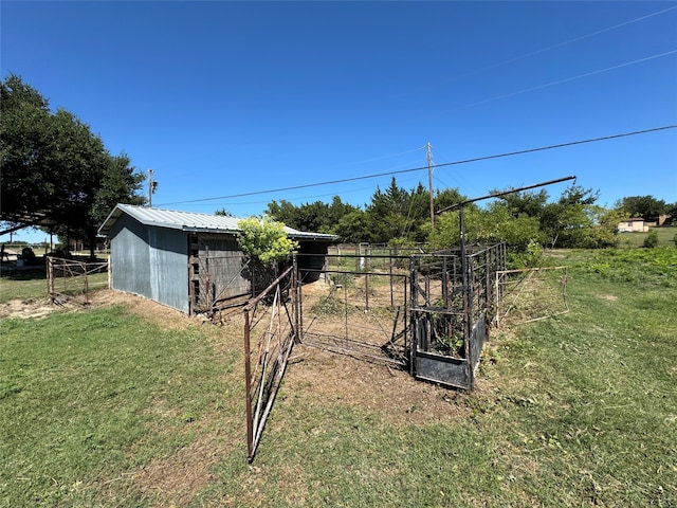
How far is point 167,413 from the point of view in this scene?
387 cm

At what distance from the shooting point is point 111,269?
40.9ft

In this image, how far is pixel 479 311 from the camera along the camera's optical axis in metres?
5.43

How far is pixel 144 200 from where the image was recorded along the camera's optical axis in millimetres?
21703

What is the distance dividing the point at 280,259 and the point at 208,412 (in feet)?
22.9

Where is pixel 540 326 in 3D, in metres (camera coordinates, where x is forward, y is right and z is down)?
(6.92, 4.73, 1.70)

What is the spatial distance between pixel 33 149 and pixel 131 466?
19.1 metres

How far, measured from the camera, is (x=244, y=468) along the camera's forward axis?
294cm

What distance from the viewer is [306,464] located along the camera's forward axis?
2.98m

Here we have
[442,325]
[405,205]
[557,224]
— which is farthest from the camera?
[405,205]

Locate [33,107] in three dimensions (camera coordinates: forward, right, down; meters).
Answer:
(15.38, -15.91, -7.64)

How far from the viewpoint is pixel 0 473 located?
2.86 m

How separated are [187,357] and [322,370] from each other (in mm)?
2682

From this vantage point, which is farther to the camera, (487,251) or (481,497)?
(487,251)

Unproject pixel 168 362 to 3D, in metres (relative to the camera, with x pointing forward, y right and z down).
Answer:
(5.40, -3.11, 1.98)

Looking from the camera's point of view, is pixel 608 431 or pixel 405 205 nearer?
pixel 608 431

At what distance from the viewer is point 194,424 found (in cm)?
363

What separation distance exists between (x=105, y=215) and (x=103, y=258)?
11.1m

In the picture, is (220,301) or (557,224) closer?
(220,301)

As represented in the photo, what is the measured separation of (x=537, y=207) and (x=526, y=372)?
84.9 ft

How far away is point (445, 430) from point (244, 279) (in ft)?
27.3

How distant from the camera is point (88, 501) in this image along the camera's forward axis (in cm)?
257

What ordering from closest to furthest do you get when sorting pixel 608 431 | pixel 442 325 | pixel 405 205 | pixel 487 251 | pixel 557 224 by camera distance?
pixel 608 431, pixel 442 325, pixel 487 251, pixel 557 224, pixel 405 205
